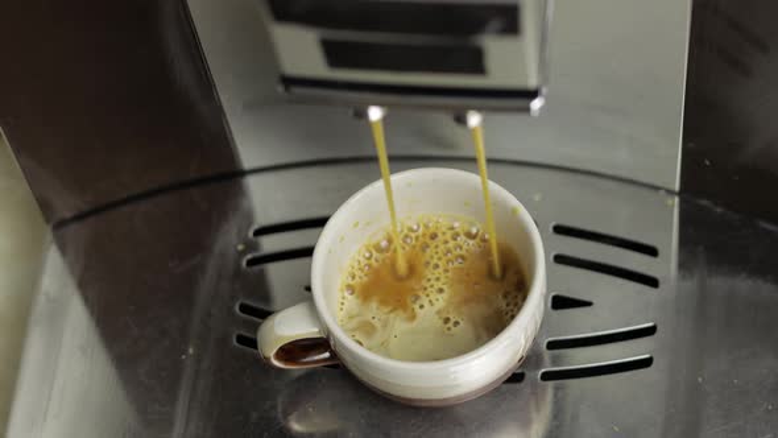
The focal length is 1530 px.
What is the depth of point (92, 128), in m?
0.613
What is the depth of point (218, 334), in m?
0.607
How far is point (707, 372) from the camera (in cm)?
57.1
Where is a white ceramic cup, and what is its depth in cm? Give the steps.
Position in the image: (363, 224)
Edges: (265, 359), (539, 235)
Apparent span = sqrt((539 - 265)^2 + (359 - 235)^2) = 301 px
Physical span ≈ 11.1 cm
Distance = focal length * physical span / apparent span = 1530 * 11.1 / 301 = 56.4 cm
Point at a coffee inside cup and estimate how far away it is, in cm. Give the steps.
Position in the image: (430, 290)
Edges: (338, 309), (522, 273)
Apparent span = sqrt((522 - 338)^2 + (309 - 273)^2) = 187 px
Physical span ≈ 7.2 cm
Distance = focal length * physical span / apparent span = 1530 * 7.2 / 187 = 58.9 cm
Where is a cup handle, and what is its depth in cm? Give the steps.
Position in the image: (294, 339)
Edges: (259, 329), (334, 351)
Apparent span = sqrt((334 - 259)^2 + (351 - 329)^2) = 78 px
Physical span ≈ 2.9 cm
Distance = focal length * physical span / apparent span = 1530 * 2.9 / 78 = 56.9 cm
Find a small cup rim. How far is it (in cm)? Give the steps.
Position in the image: (430, 363)
Edges: (311, 286), (543, 268)
Apparent span = sqrt((543 - 311)^2 + (286 - 268)^2) = 233 px
Physical span ≈ 8.3 cm
Distance = focal length * physical span / apparent span = 1530 * 8.3 / 233 = 54.5 cm
